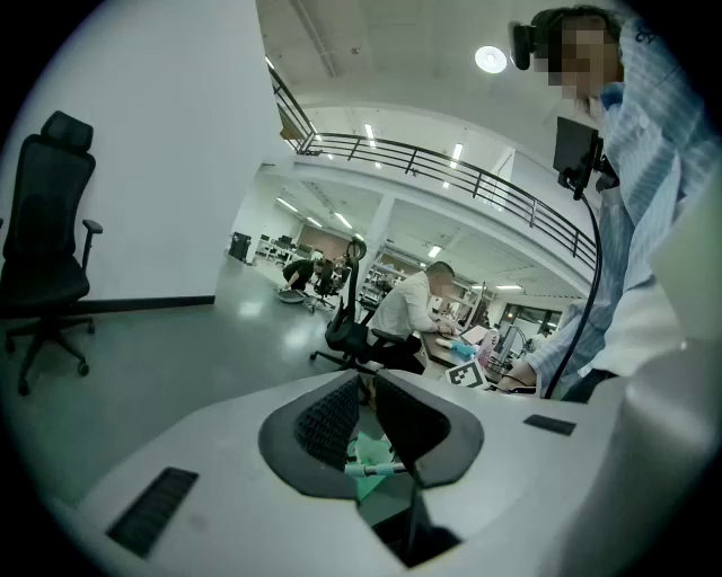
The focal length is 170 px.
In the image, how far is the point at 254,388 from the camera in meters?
0.91

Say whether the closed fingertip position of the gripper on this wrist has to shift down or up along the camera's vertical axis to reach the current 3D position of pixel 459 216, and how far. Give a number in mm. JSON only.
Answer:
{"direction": "up", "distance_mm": 1292}

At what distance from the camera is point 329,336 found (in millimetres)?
1208

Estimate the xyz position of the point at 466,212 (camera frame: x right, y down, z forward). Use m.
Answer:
(1.818, -1.328, 2.597)

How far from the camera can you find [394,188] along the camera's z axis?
2.82 meters

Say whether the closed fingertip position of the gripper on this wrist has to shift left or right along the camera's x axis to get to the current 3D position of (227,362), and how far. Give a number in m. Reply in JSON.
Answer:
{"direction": "left", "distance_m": 0.992}

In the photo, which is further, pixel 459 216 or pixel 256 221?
pixel 256 221

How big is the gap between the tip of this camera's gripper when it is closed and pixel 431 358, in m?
0.63

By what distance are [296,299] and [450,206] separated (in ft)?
10.20

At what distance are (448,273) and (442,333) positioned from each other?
43.1cm

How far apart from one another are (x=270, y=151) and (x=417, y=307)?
12.726 ft

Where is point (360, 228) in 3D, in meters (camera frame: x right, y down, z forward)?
(-0.085, -1.681, 4.661)

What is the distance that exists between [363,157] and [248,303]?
344.7cm

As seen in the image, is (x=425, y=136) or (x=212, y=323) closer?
(x=212, y=323)

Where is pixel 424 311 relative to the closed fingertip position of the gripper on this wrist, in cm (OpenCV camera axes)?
(36.4, 9.4, 88.3)

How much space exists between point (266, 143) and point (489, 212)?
11.106 feet

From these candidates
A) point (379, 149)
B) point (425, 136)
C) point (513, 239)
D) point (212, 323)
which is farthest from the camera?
point (425, 136)

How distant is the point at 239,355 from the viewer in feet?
3.64

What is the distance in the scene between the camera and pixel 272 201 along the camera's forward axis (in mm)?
4348

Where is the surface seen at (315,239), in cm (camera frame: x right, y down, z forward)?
(-142.6, -142.5, 483.8)

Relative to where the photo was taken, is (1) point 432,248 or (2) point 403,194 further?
(1) point 432,248

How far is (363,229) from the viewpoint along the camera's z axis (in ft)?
15.32

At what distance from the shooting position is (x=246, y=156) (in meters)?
1.16

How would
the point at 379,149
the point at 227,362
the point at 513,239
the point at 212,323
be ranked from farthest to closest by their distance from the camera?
the point at 379,149, the point at 513,239, the point at 212,323, the point at 227,362

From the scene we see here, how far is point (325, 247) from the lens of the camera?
4.80 metres

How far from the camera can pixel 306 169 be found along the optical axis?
3190mm

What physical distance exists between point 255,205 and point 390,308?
482.4 cm
